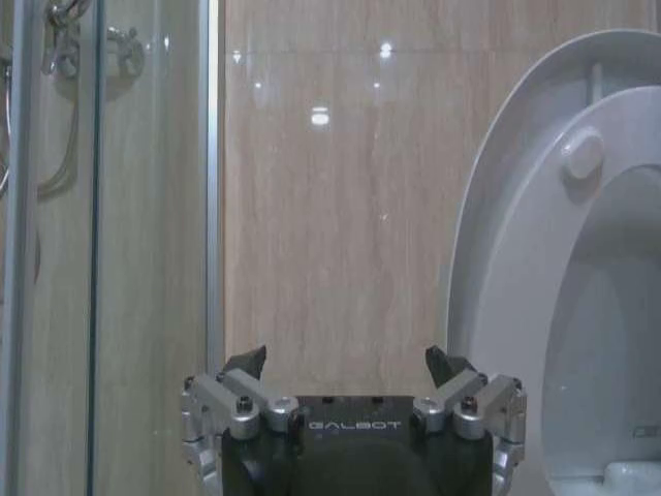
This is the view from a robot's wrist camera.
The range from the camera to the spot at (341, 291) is 783 mm.
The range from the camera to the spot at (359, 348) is 768 mm.
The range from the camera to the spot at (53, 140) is 368 mm.
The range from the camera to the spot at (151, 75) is 559 mm.
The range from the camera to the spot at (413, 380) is 759 mm.
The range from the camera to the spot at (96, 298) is 387 mm.
